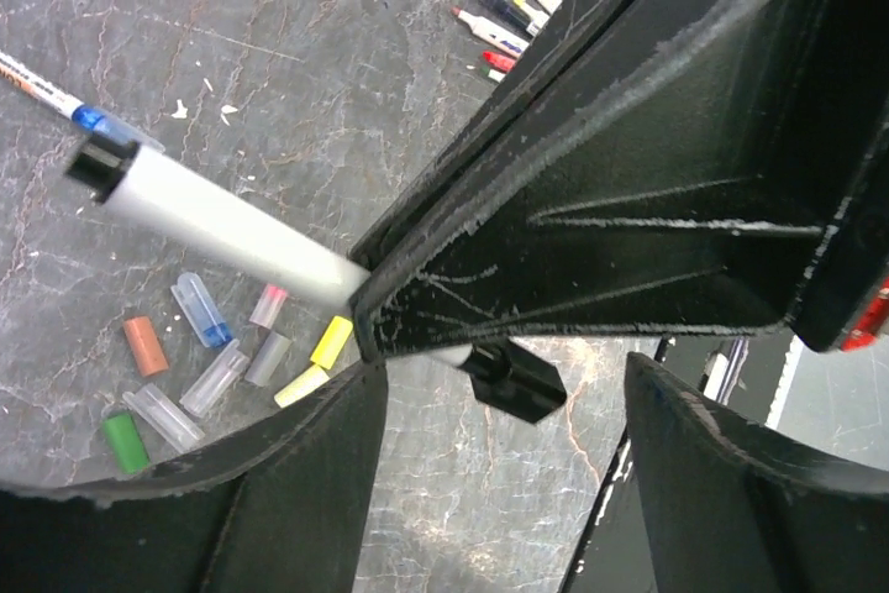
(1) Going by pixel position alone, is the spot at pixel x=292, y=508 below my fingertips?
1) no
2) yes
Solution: 2
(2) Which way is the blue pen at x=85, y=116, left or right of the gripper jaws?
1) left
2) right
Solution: 1
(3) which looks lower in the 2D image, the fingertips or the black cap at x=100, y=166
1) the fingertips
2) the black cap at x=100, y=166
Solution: 1
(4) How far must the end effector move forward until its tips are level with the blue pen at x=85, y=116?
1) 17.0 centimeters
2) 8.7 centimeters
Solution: 1
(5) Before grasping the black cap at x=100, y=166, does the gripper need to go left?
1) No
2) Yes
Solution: 2
